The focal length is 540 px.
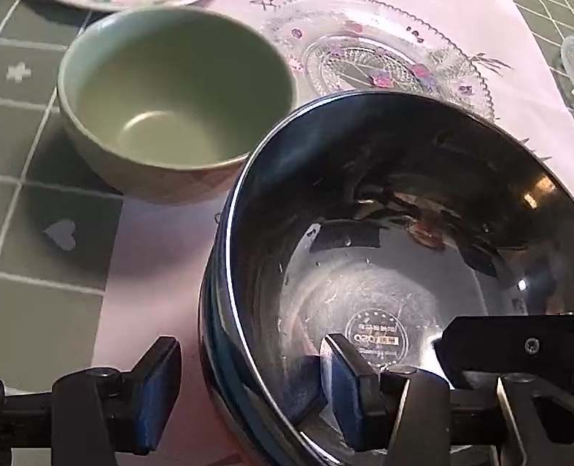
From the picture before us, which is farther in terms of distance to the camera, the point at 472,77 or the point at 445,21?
the point at 445,21

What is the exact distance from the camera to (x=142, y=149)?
24.5 cm

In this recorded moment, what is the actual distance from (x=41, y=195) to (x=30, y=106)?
58 mm

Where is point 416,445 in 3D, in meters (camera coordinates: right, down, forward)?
(0.019, 0.031, 0.075)

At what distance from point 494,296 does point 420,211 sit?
0.040 m

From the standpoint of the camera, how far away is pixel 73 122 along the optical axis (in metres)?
0.186

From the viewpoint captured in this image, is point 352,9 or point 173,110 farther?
point 352,9

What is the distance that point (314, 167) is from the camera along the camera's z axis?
16.9 centimetres

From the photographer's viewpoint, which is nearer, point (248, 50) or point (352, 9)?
point (248, 50)

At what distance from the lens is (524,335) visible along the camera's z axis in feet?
0.460

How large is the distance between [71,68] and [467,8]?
347 millimetres

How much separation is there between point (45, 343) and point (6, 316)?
0.020 metres

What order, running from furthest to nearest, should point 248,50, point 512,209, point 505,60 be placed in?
point 505,60 → point 248,50 → point 512,209

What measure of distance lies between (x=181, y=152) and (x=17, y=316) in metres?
0.106

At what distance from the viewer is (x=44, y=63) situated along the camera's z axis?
0.269m

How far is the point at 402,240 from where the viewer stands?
186 millimetres

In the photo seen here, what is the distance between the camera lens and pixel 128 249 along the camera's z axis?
0.735 ft

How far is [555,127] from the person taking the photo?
0.357 m

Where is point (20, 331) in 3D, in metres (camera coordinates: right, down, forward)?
(-0.103, 0.039, 0.192)

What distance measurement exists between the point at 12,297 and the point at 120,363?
0.052 meters

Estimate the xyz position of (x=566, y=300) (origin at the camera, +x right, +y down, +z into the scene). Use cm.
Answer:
(9.3, 2.3, 16.4)

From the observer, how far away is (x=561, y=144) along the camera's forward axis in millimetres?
348

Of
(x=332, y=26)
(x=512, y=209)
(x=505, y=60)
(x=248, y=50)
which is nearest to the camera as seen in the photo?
(x=512, y=209)
